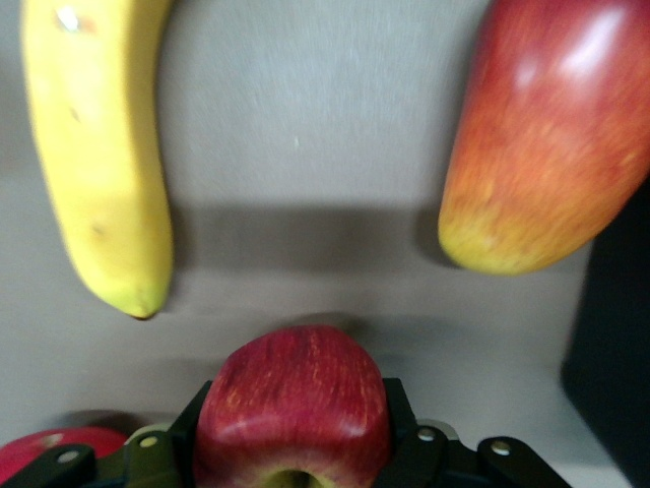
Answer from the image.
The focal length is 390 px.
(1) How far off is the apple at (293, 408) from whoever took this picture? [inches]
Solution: 4.5
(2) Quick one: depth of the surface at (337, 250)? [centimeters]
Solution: 17.2
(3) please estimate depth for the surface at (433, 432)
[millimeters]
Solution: 113
